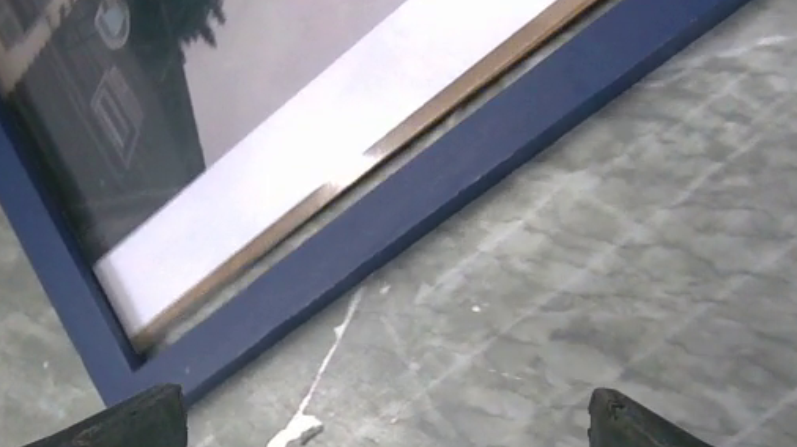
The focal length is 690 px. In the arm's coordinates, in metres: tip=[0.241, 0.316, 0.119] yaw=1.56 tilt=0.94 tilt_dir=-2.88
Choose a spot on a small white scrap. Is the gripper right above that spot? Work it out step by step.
Small white scrap: pixel (303, 428)
Going straight down, the gripper lands at: (497, 374)
Gap right in the image ≈ -0.080 m
Gap up in the image ≈ -0.024 m
Image right, in the arm's axes = (cos(yaw), sin(yaw)) = (cos(1.56), sin(1.56)) = (0.011, 1.000)
Image up, in the arm's axes = (-sin(yaw), cos(yaw)) = (-1.000, 0.011)
Move = gap right × image right + gap up × image up = -0.080 × (0.011, 1.000) + (-0.024) × (-1.000, 0.011) = (0.023, -0.080) m
Goal = tip + move = (0.241, 0.316) + (0.023, -0.080) = (0.264, 0.236) m
Distance to move = √(0.023² + (-0.080)²) = 0.083 m
Lined up (within 0.02 m)? 0.083 ≥ 0.02, so no
